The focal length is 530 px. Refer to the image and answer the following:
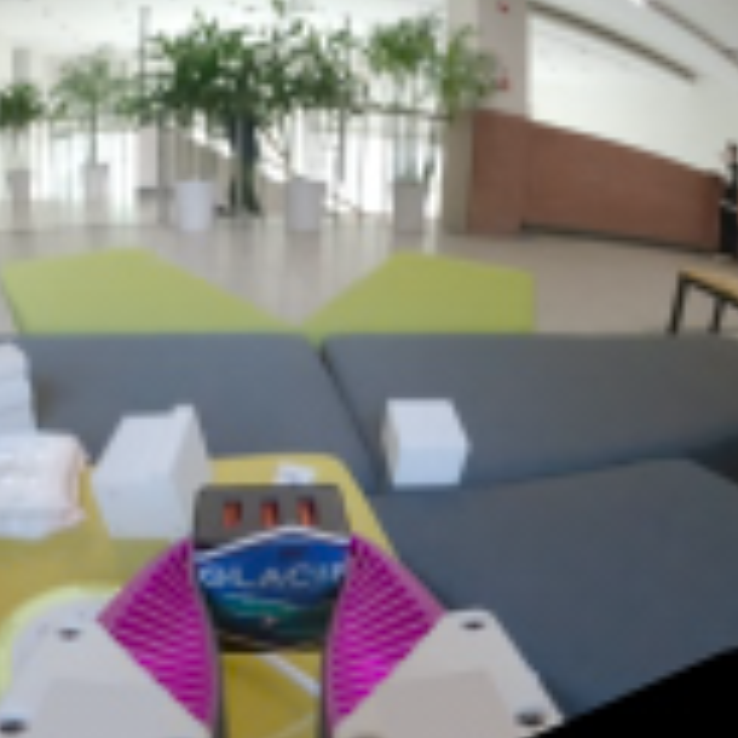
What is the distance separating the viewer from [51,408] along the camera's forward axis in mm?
634

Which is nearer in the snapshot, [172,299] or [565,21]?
[172,299]

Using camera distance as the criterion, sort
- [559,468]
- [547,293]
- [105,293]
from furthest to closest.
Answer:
[547,293] > [105,293] > [559,468]

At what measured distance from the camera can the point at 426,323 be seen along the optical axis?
3.774ft

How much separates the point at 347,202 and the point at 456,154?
1.181m

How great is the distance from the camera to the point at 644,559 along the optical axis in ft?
1.635

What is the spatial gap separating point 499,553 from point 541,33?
7.652m

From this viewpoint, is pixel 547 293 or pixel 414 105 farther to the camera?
pixel 414 105

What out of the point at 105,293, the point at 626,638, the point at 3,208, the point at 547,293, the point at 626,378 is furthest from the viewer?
the point at 3,208

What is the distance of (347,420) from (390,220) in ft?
14.626

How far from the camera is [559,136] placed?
489.4cm

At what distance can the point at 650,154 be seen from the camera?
209.43 inches

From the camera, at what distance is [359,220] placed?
15.422 ft

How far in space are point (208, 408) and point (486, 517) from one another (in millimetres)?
397

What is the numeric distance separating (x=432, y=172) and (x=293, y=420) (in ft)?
15.423

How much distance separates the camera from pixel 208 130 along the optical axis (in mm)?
3686

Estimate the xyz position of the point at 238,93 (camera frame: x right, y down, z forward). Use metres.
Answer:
(-0.910, -2.081, 3.532)

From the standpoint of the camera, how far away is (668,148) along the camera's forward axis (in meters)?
6.460

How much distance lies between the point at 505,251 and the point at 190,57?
2.957m

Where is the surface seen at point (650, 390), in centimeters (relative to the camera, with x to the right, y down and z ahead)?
(54.1, 5.0, 89.7)

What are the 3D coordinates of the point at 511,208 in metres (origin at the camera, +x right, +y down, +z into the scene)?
(1.441, -1.508, 4.886)

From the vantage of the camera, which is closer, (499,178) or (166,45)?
(166,45)

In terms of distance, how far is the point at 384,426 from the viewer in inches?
26.94
